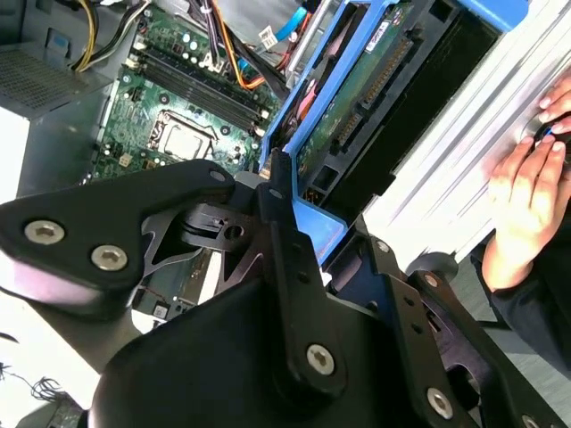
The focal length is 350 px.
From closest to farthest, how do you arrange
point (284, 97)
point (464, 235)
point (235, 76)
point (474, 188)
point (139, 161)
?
point (284, 97) < point (235, 76) < point (139, 161) < point (474, 188) < point (464, 235)

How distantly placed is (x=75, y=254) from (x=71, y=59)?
410 mm

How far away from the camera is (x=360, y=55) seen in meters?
0.13

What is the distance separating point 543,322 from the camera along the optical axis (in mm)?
565

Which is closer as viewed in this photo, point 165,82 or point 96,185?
point 96,185

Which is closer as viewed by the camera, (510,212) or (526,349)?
(510,212)

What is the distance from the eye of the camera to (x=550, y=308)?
22.03 inches

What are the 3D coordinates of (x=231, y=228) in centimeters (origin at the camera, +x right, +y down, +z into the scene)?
(-1.7, 0.5, 11.1)

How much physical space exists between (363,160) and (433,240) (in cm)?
43.0

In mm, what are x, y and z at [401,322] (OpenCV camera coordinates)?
(28, 26, 84)

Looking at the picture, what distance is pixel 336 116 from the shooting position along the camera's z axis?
132 millimetres

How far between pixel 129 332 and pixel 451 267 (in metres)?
0.54

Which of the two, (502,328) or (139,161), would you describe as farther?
(502,328)

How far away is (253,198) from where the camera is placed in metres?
0.12

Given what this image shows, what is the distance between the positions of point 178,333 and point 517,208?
0.47 metres

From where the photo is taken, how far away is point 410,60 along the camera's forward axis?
11.3 cm

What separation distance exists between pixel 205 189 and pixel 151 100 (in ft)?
1.12

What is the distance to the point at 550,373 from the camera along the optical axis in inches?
76.48

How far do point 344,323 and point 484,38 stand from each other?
0.10 metres

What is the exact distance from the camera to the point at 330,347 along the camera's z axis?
6.7cm

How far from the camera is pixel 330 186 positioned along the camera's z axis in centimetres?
13.5

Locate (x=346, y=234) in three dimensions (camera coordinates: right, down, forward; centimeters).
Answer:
(2.4, 0.9, 13.7)

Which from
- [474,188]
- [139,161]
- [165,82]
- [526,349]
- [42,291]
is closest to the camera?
[42,291]
